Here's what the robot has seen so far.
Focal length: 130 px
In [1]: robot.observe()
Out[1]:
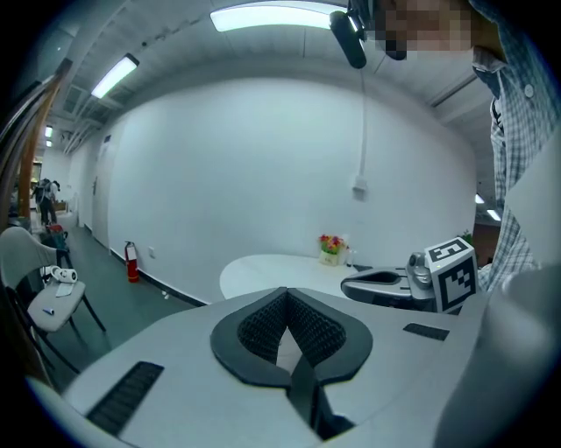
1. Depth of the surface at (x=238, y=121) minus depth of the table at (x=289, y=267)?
123 millimeters
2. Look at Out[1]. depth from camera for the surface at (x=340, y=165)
812 millimeters
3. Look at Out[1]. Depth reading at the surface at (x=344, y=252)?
799 millimeters
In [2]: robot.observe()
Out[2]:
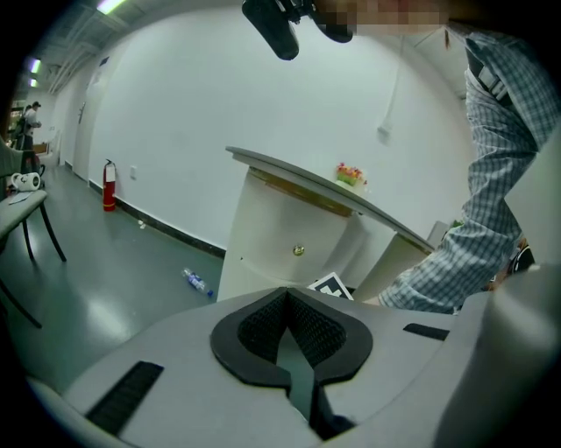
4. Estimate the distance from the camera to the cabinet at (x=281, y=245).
314 millimeters
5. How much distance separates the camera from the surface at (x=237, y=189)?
769 millimeters
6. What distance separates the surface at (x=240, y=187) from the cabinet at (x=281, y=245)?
589 millimeters
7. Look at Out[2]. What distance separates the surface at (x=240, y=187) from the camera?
765 millimeters
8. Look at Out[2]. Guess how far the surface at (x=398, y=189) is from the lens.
764 millimeters
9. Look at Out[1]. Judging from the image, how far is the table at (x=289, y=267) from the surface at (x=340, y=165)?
731 millimeters
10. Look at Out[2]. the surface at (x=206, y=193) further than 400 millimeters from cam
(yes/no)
Yes
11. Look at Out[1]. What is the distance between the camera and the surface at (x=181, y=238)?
923 millimeters
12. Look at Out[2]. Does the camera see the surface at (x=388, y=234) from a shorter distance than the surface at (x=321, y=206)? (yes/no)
No
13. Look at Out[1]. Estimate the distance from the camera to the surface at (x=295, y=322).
84 millimeters
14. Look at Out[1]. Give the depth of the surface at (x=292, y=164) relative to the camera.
828 millimeters
